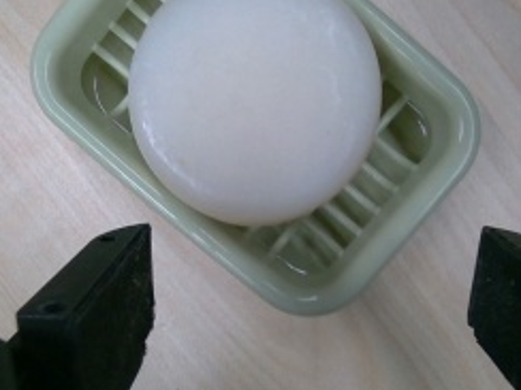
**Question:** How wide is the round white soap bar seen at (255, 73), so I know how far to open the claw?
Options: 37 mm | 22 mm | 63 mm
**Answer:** 63 mm

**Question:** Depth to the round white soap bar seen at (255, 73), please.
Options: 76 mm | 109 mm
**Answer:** 109 mm

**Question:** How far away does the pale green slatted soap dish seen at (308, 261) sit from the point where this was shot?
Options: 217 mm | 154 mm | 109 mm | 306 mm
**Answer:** 154 mm

